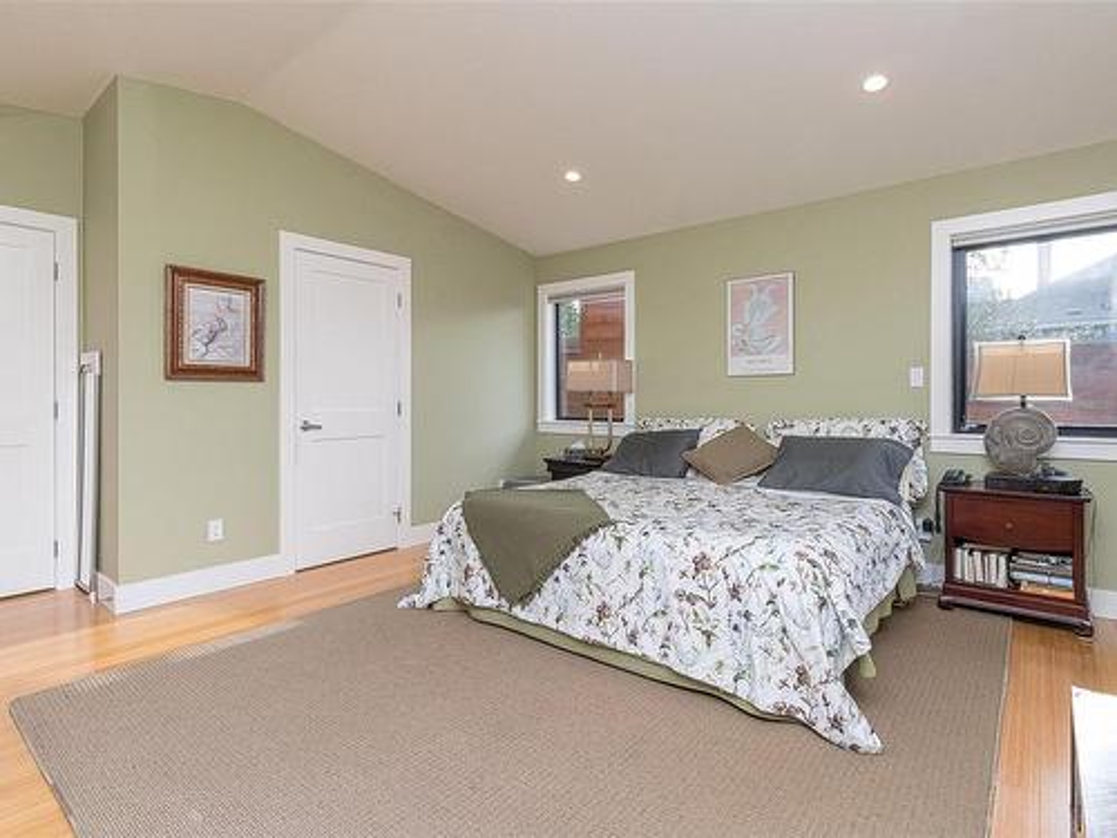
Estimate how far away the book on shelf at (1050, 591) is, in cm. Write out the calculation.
Edges: (1018, 586), (1075, 595)
Physical span ≈ 26.4 cm
Span in pixels = √((1075 − 1018)² + (595 − 586)²) = 58 px
Focal length ≈ 640 px
Depth = focal length × physical span / span in pixels = 640 × 26.4 / 58 = 291.3 cm
